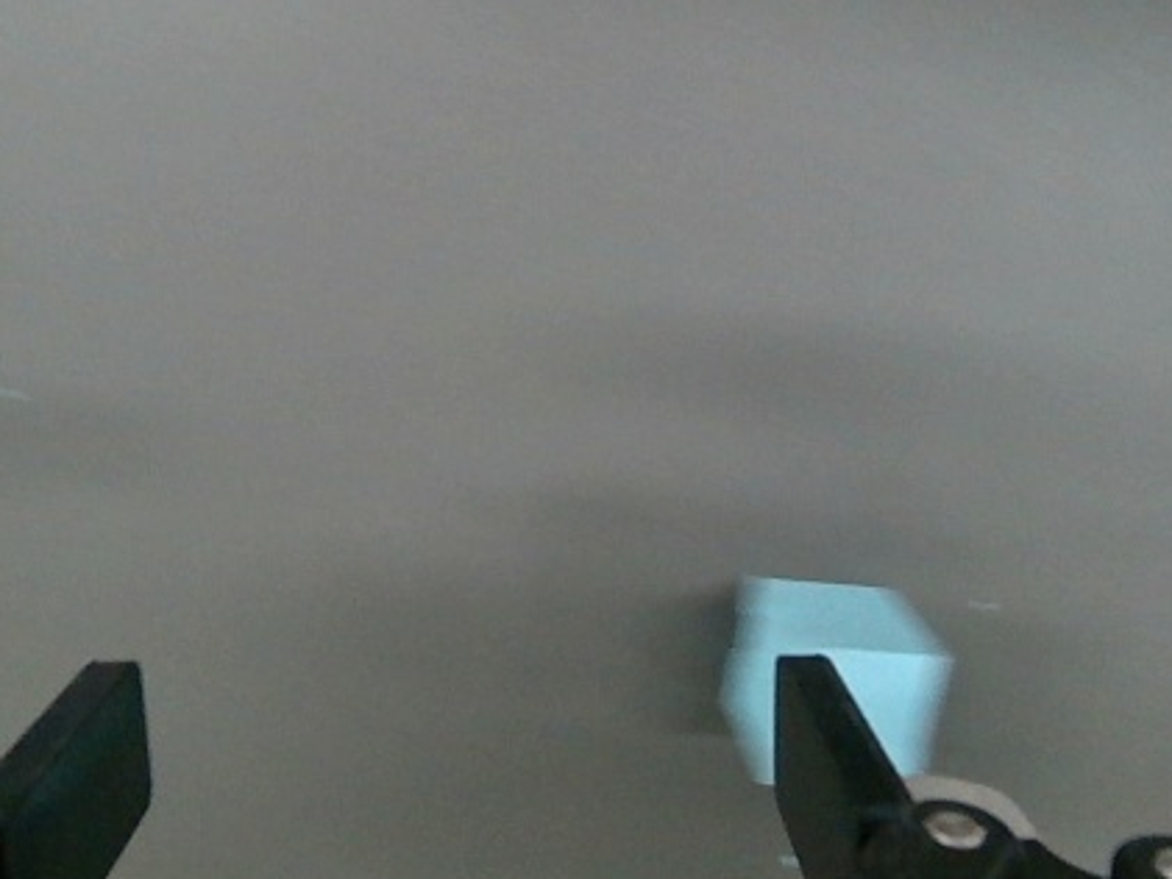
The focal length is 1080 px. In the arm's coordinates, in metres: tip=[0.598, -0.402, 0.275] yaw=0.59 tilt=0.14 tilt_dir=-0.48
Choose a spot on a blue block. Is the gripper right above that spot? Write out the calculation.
Blue block: pixel (867, 630)
Where the gripper would land: (460, 335)
Gap right in the picture ≈ 0.171 m
Gap up in the picture ≈ -0.133 m
Picture right, in the arm's axes = (cos(yaw), sin(yaw)) = (cos(0.59), sin(0.59)) = (0.831, 0.556)
Picture up, in the arm's axes = (-sin(yaw), cos(yaw)) = (-0.556, 0.831)
Move = gap right × picture right + gap up × picture up = 0.171 × (0.831, 0.556) + (-0.133) × (-0.556, 0.831) = (0.216, -0.015) m
New position = tip + move = (0.598, -0.402) + (0.216, -0.015) = (0.814, -0.417) m
Length of the move = √(0.216² + (-0.015)²) = 0.217 m
Lined up (within 0.02 m)? 0.217 ≥ 0.02, so no
